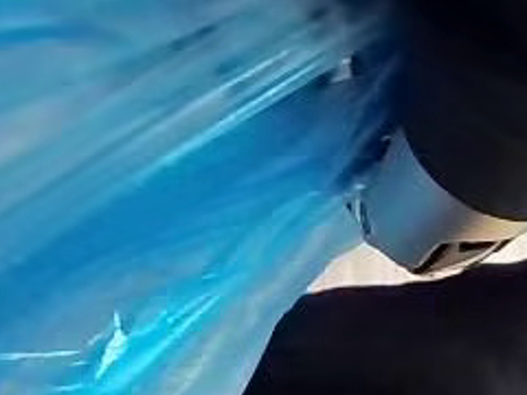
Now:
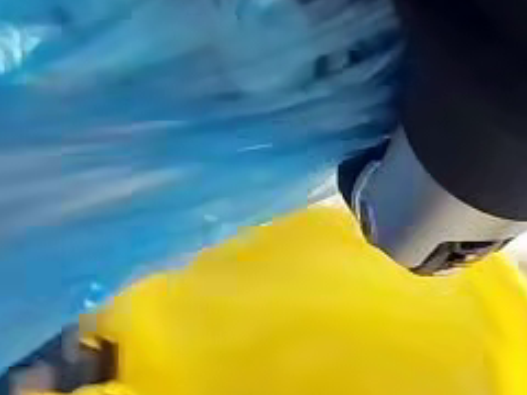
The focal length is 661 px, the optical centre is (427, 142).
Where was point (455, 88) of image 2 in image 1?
on the gripper
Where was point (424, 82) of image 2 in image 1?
on the gripper
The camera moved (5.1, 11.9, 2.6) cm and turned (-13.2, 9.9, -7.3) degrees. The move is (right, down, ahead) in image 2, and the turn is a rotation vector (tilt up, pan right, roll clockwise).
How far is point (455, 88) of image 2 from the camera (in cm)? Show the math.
Match in image 1: it moves with the camera, so can't triangulate
Depth by eye ≈ 9.2 cm
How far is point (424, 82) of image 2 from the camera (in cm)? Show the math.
Match in image 1: it moves with the camera, so can't triangulate
Depth by eye ≈ 9.6 cm
